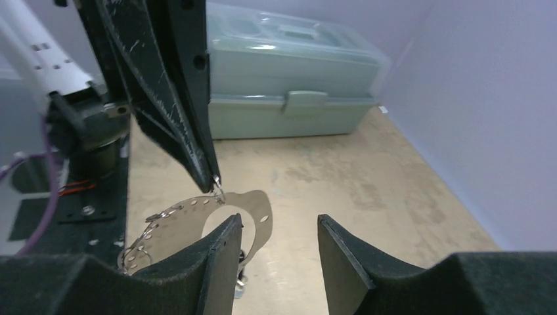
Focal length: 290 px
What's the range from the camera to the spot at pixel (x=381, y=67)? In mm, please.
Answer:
628 millimetres
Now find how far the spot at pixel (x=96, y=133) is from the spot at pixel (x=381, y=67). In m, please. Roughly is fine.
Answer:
0.56 metres
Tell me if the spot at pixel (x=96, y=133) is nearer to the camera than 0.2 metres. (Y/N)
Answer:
N
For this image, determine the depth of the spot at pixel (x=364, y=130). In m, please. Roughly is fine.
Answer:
0.79 metres
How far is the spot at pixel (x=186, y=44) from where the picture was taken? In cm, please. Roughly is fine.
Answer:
17 centimetres
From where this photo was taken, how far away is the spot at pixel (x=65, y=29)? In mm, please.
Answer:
555 millimetres
